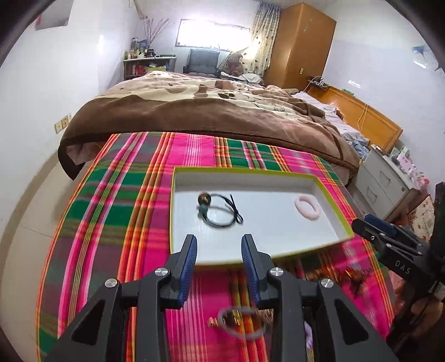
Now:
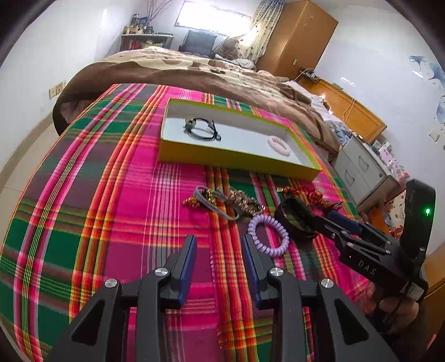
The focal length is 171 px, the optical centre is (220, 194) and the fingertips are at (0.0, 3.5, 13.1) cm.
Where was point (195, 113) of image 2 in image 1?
[209, 181]
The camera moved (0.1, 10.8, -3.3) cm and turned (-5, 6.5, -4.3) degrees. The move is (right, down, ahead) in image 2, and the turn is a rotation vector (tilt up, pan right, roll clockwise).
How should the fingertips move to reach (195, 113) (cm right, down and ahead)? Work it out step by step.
Same point in image 1: (209, 181)
Lens distortion: too large to triangulate
Estimated depth ≈ 30.1 cm
Right of the camera ≈ -4.7 cm
Down from the camera ≈ -15.6 cm
Offset = (right, down, depth) - fingertips = (-4.7, -15.6, 30.1) - (0.0, 3.5, 13.1) = (-4.7, -19.1, 17.0) cm
If I closed now, would that point be between the fingertips? no
